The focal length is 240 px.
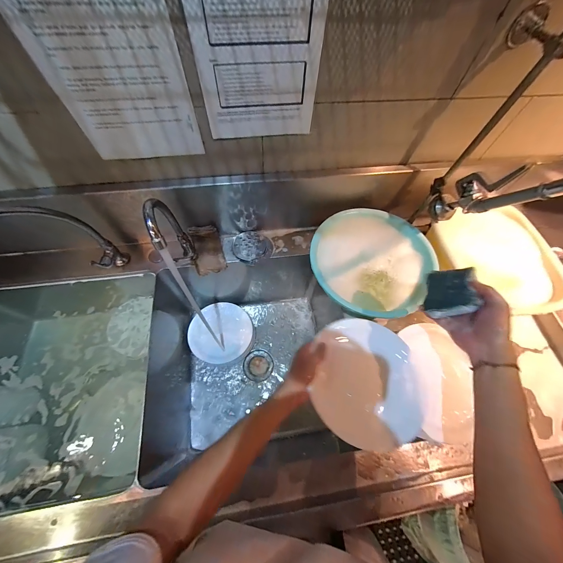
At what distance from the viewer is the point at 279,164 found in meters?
0.596

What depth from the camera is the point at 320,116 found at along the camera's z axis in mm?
506

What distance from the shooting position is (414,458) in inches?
21.05

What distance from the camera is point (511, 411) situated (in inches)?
12.74

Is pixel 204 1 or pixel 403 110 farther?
pixel 403 110

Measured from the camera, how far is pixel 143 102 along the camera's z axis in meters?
0.438

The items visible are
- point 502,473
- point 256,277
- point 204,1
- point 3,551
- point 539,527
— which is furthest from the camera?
point 256,277

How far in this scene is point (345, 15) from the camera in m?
0.377

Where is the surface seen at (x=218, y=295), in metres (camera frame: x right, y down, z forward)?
(-0.260, 0.056, 0.989)

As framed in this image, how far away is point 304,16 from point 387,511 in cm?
85.1

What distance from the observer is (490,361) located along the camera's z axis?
0.350m

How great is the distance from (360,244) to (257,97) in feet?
1.368

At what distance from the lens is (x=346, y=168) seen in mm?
641

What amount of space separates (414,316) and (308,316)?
1.460ft

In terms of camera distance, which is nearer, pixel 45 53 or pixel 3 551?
pixel 45 53

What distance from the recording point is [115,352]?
2.039ft

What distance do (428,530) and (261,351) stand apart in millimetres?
746

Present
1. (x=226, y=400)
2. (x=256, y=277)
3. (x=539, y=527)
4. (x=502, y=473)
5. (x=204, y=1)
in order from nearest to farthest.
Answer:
(x=539, y=527) → (x=502, y=473) → (x=204, y=1) → (x=226, y=400) → (x=256, y=277)

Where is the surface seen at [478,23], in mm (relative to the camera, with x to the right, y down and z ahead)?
(334, -438, 410)

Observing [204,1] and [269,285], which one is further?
[269,285]

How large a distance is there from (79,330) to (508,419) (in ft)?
2.900

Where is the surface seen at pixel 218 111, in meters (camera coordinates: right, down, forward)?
(-0.122, -0.332, 0.470)

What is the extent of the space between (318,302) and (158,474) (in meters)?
0.732
